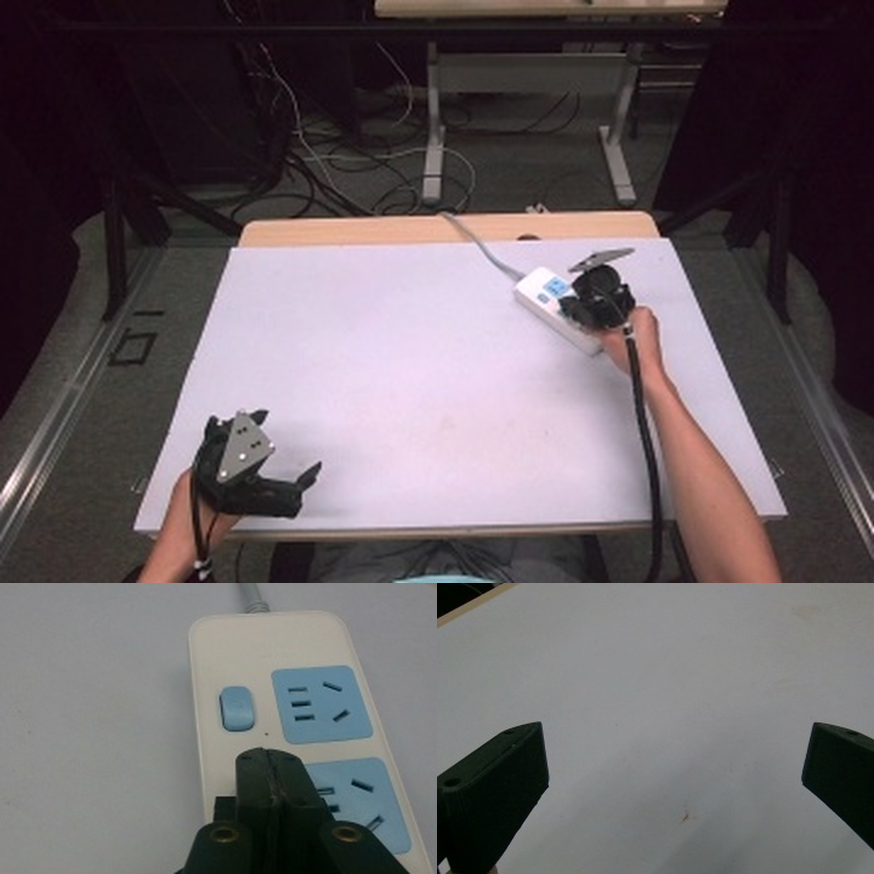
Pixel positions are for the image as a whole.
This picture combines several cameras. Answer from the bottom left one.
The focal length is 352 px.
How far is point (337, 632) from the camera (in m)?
0.15
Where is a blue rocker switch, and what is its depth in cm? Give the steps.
Pixel: (234, 708)
Opposite edges: (221, 709), (253, 709)
Apparent size = 253 − 221 = 32 px
Actual size ≈ 1.2 cm
Distance = focal length × actual size ÷ apparent size = 352 × 1.2 ÷ 32 = 13.2 cm
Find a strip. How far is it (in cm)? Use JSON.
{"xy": [297, 645], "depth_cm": 14.8}
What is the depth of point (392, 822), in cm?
11.6
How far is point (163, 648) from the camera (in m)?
0.18
